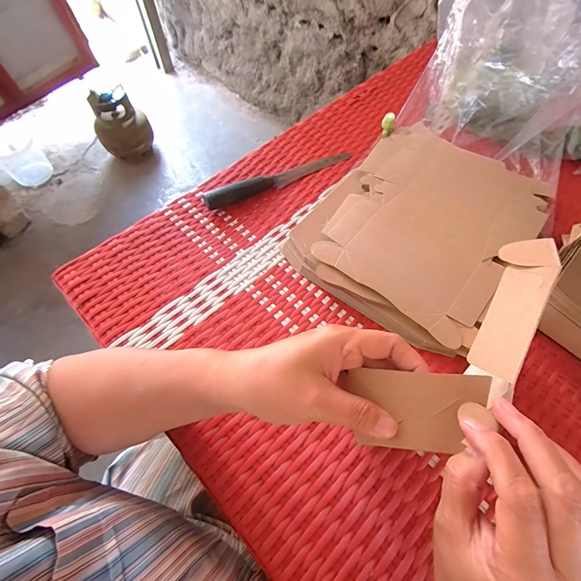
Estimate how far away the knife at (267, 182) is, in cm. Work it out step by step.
Opposite edges: (204, 203), (351, 154)
Physical size parallel to the image plane ≈ 23.6 cm
Size in the image = sqrt((351 - 204)^2 + (203 - 154)^2) = 155 px
Focal length ≈ 310 px
Depth = focal length * physical size / size in the image = 310 * 23.6 / 155 = 47.2 cm
